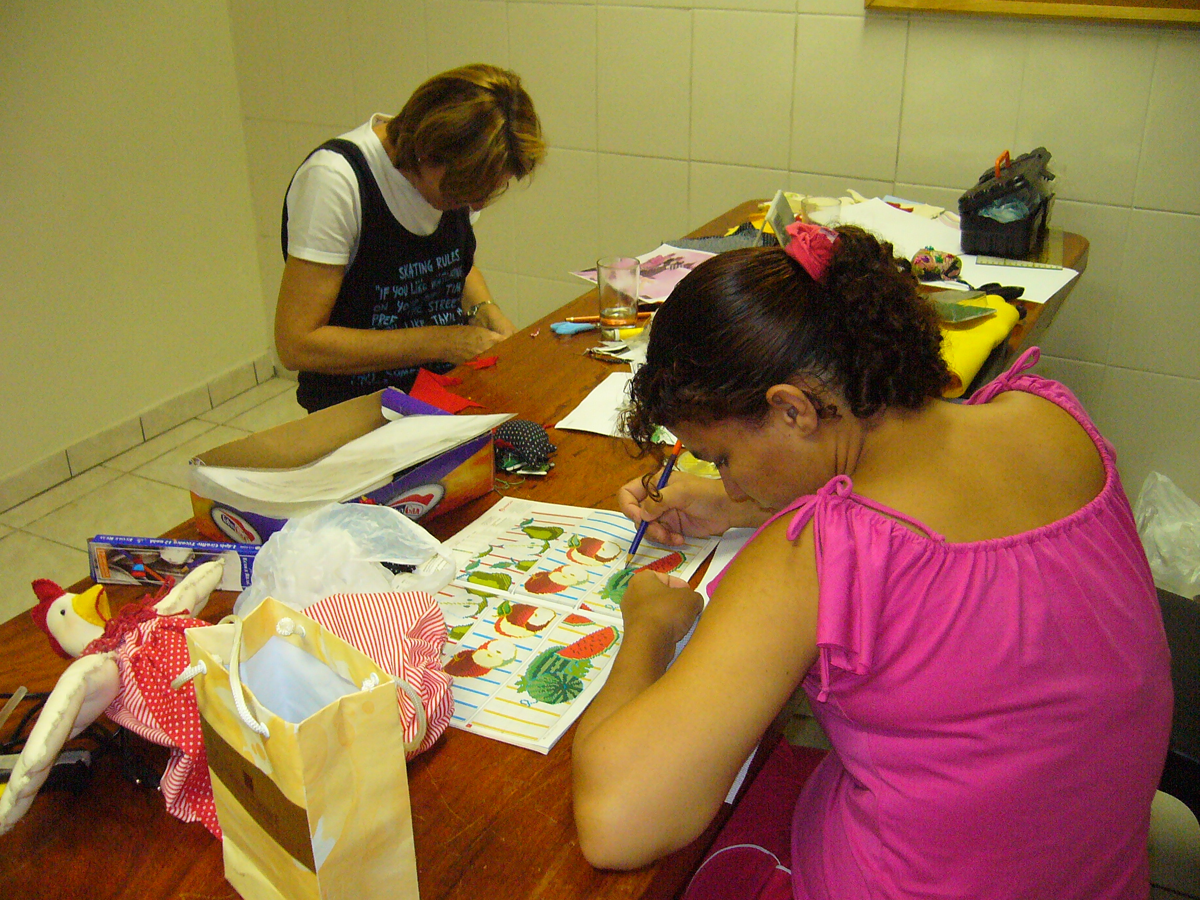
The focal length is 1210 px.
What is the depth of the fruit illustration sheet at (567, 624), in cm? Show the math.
Opposite edges: (444, 544), (717, 542)
Physical span ≈ 28.0 cm
Span in the image = sqrt((717 - 444)^2 + (544 - 542)^2) = 273 px
Distance = focal length * physical span / span in the image = 1210 * 28.0 / 273 = 124.1 cm
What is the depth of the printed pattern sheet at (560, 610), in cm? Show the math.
Opposite edges: (444, 543), (716, 543)
Physical span ≈ 28.0 cm
Span in the image = 716 - 444 = 272 px
Distance = focal length * physical span / span in the image = 1210 * 28.0 / 272 = 124.6 cm
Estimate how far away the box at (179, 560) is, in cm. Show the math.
Opposite edges: (89, 558), (252, 568)
Physical span ≈ 17.5 cm
Span in the image = sqrt((252 - 89)^2 + (568 - 558)^2) = 163 px
Distance = focal length * physical span / span in the image = 1210 * 17.5 / 163 = 129.9 cm
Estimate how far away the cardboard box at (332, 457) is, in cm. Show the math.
Opposite edges: (190, 463), (512, 415)
Physical span ≈ 38.7 cm
Span in the image = sqrt((512 - 190)^2 + (463 - 415)^2) = 326 px
Distance = focal length * physical span / span in the image = 1210 * 38.7 / 326 = 143.6 cm
